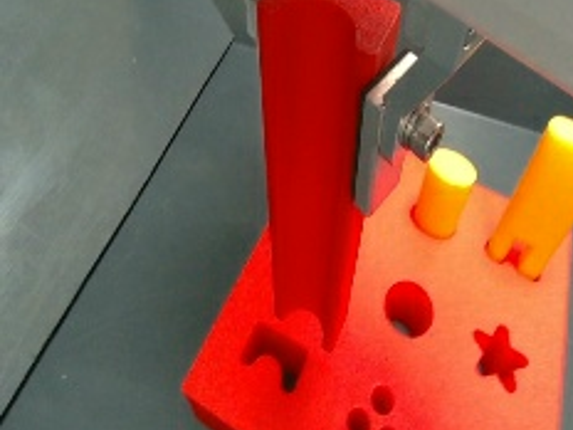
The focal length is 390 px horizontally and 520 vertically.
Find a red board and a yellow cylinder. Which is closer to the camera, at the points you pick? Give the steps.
Red board: at (376, 428), depth ≈ 24.4 cm
Yellow cylinder: at (448, 181), depth ≈ 27.9 cm
Comparison: 24.4 < 27.9
Closer to the camera: red board
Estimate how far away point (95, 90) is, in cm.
37.5
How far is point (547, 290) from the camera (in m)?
0.294
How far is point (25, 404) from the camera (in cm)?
29.3
